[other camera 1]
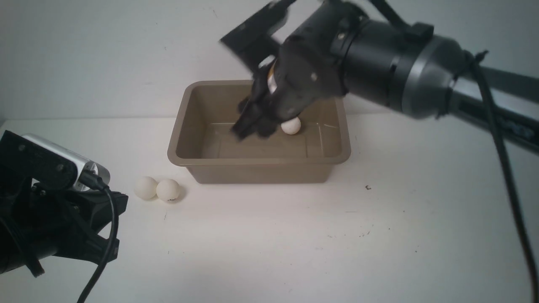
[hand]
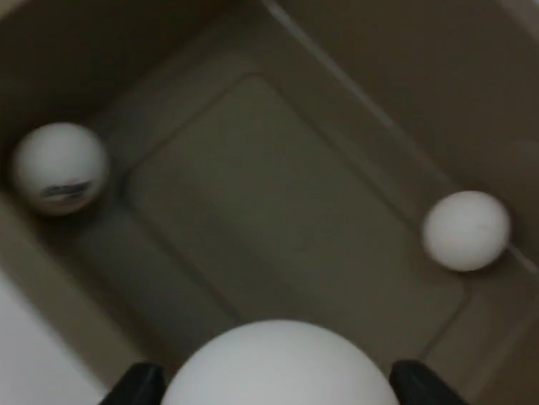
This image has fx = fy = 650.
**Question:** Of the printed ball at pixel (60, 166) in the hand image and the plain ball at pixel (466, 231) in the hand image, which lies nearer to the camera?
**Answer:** Of the two, the printed ball at pixel (60, 166) in the hand image and the plain ball at pixel (466, 231) in the hand image, the one nearest the camera is the printed ball.

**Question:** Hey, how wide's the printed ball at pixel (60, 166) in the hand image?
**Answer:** Side to side, the width of the printed ball at pixel (60, 166) in the hand image is about 4.1cm.

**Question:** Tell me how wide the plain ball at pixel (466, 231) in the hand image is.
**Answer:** For the plain ball at pixel (466, 231) in the hand image, the width is 4.3cm.

